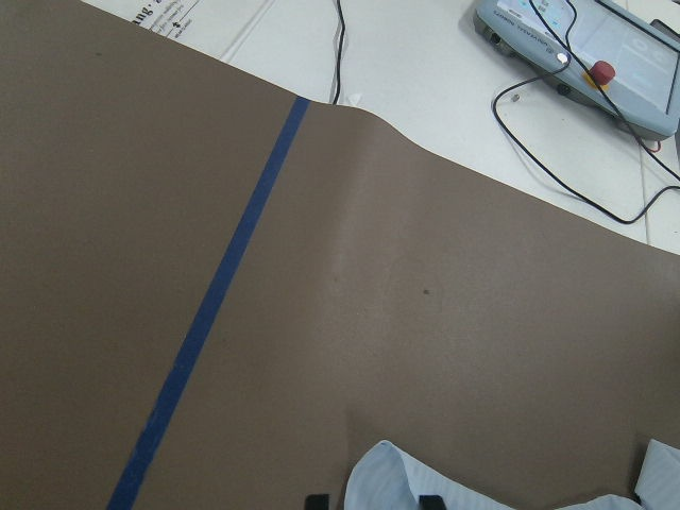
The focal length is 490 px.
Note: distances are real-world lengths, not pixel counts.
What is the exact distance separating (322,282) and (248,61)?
31.1cm

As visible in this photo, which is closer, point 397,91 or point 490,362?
point 490,362

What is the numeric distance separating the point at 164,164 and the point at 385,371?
7.16 inches

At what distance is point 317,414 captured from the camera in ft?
0.857

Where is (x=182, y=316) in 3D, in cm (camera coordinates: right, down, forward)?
(-8.4, 3.1, 26.4)

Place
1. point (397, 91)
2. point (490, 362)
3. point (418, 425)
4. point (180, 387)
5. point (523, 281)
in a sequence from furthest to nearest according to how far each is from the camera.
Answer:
point (397, 91) → point (523, 281) → point (490, 362) → point (418, 425) → point (180, 387)

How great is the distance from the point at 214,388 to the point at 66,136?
0.569 ft

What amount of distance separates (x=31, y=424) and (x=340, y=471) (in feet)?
0.480

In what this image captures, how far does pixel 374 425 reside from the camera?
26.8 cm

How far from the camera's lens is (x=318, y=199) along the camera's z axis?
324 mm

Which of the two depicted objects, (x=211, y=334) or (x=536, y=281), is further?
(x=536, y=281)

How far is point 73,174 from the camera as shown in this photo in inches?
11.09

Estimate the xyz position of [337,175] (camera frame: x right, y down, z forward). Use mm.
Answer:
(-2, -56, 337)

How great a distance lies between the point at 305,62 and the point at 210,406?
0.401 m

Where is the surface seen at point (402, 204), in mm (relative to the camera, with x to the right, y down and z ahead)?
(43, -37, 343)

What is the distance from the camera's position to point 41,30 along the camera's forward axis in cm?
32.1

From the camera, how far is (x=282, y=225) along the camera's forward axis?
30.7cm

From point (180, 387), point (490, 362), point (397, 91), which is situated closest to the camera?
point (180, 387)

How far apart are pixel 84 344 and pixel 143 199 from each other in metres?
0.090

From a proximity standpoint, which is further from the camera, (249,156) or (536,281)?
(536,281)

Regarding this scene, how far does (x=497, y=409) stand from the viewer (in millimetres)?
294

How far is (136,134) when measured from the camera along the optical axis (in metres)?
0.306

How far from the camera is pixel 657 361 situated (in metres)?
0.347
